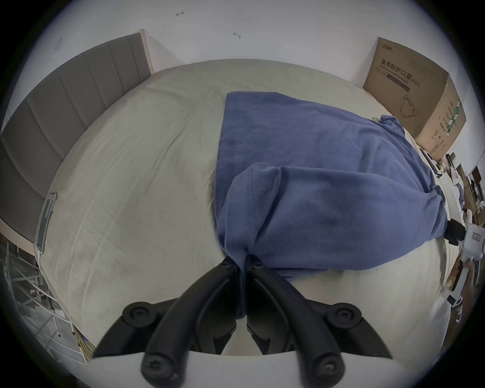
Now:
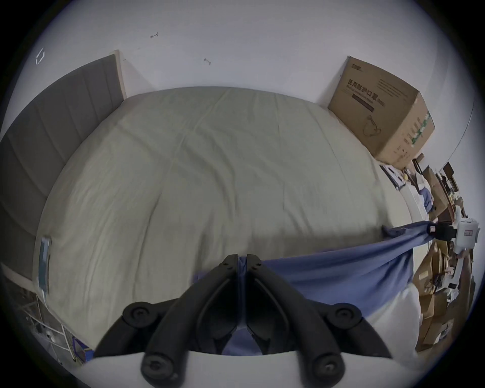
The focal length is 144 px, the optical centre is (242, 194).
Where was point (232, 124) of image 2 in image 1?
[269, 81]
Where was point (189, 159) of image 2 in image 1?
[222, 101]
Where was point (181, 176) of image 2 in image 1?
[211, 113]
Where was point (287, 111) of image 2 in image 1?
[324, 80]
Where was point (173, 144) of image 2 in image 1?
[204, 92]
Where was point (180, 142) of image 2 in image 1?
[212, 90]
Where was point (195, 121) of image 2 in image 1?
[228, 78]
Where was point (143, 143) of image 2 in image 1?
[170, 95]
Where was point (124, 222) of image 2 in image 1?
[133, 160]
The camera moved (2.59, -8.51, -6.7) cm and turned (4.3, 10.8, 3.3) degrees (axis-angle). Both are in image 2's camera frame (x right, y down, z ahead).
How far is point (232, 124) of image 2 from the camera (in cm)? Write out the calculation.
Same point in image 1: (269, 81)
Lens distortion: too large to triangulate
Depth by eye ≈ 43.7 cm
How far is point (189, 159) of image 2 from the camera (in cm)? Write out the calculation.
Same point in image 1: (222, 101)
Lens distortion: too large to triangulate
Depth by eye ≈ 32.2 cm
